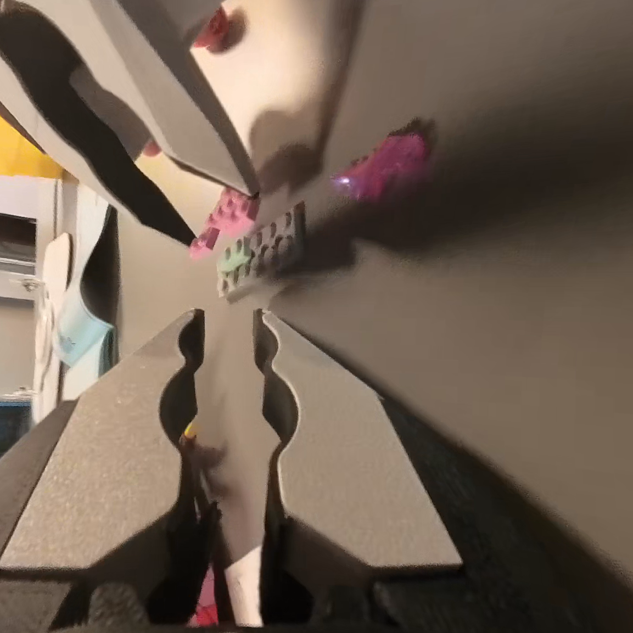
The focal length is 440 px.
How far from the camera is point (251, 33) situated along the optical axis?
0.187 metres

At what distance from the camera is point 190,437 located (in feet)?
0.560

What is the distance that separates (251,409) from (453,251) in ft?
0.284

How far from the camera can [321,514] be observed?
7.0 centimetres

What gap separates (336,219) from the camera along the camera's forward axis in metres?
0.136

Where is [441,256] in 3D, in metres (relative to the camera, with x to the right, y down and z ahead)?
(0.026, -0.013, 0.109)

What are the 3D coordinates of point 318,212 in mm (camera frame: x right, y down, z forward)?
(-1, -31, 142)

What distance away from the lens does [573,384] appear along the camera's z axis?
0.282 ft

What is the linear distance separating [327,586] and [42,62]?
17.3 centimetres

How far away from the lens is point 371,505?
0.239 ft

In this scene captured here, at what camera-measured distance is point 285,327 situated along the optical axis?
0.123m

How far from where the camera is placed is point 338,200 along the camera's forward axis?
0.137 meters

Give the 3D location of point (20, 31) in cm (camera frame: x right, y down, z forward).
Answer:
(-9.6, -9.2, 13.6)

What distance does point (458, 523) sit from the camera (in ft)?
0.238
